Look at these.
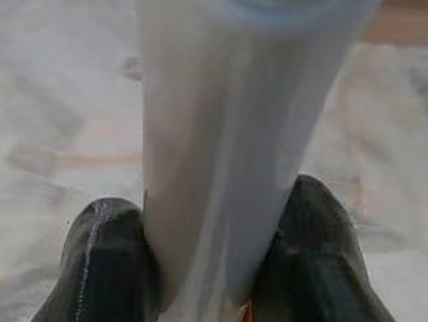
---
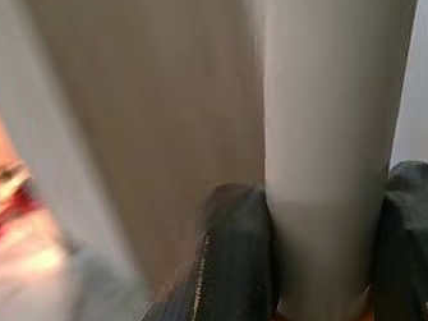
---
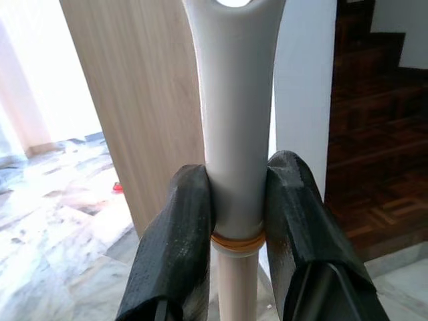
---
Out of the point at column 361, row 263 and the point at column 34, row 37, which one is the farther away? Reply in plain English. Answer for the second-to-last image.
Looks like the point at column 34, row 37.
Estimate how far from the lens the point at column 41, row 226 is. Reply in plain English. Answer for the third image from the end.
891 millimeters or so.
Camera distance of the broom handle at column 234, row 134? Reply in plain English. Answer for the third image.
It's about 76 millimeters away.
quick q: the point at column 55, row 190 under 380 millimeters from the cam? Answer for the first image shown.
no
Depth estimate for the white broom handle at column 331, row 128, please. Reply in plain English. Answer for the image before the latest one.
Depth: 73 millimeters.
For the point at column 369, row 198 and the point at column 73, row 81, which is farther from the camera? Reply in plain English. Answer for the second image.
The point at column 73, row 81 is farther.
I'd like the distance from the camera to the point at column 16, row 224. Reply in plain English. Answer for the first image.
The camera is 888 millimeters from the point at column 16, row 224.
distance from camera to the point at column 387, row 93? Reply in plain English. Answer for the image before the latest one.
Close to 72 millimeters.
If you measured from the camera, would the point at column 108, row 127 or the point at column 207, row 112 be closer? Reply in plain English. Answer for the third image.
The point at column 207, row 112 is closer.
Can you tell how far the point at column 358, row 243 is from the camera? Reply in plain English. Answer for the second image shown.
Roughly 83 millimeters.
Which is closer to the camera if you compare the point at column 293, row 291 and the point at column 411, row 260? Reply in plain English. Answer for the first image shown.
The point at column 293, row 291, it seems.
